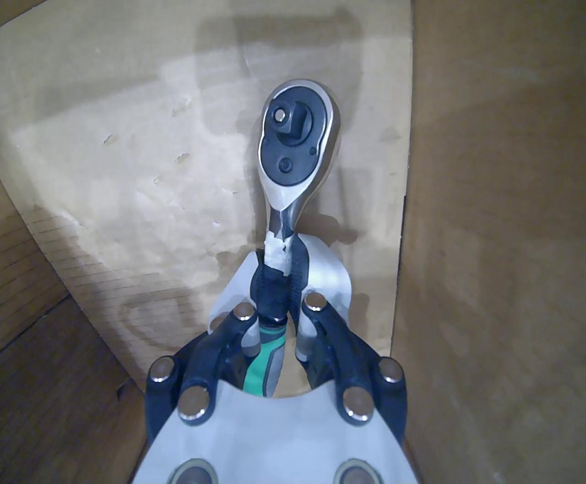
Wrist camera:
1. From the camera's point of view, which is nearer: the point at (80, 198) or the point at (344, 64)? Return JSON.
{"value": "point at (344, 64)"}
2. From the camera's point of view, which is nearer: the point at (324, 317) or the point at (366, 118)? Return JSON.
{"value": "point at (324, 317)"}
3. From the camera's point of view, which is nearer: the point at (88, 30) or the point at (392, 422)? Return JSON.
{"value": "point at (392, 422)"}
